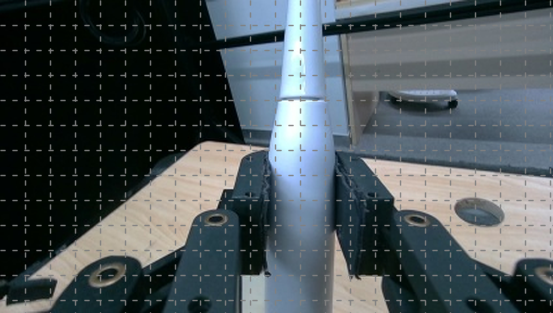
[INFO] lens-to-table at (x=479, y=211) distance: 1.1 ft
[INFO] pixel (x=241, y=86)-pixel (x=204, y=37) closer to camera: Pixel (x=204, y=37)
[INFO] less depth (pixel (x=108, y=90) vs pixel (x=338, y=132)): Pixel (x=108, y=90)
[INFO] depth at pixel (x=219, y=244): 0.2 ft
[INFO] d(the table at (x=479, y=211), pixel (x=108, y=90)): 4.6 ft
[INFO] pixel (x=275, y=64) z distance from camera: 5.1 ft
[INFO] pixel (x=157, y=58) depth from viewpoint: 4.8 ft
